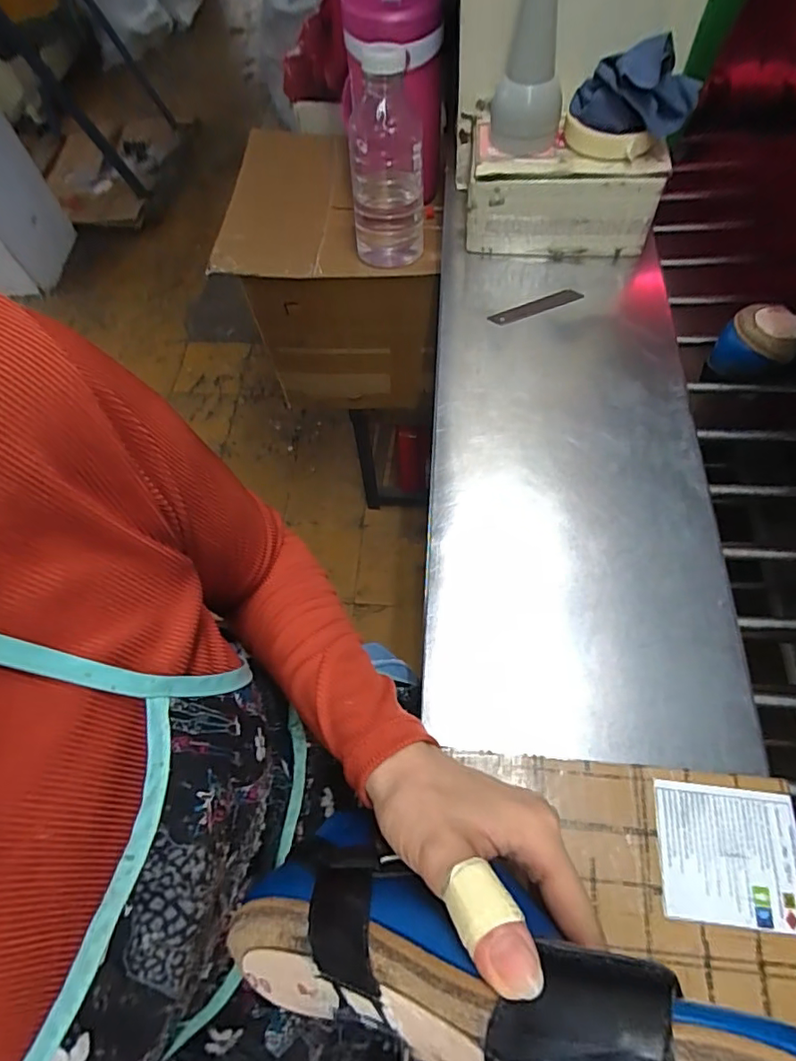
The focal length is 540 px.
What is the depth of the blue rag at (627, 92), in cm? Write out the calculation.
Endpoints: (576, 89), (700, 89)
True span ≈ 11.4 cm
Span in the image = 700 - 576 = 124 px
Distance from the camera = focal length × true span / span in the image = 540 × 11.4 / 124 = 49.6 cm
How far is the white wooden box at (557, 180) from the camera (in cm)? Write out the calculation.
Endpoints: (467, 184), (666, 184)
True span ≈ 21.6 cm
Span in the image = 666 - 467 = 199 px
Distance from the camera = focal length × true span / span in the image = 540 × 21.6 / 199 = 58.6 cm
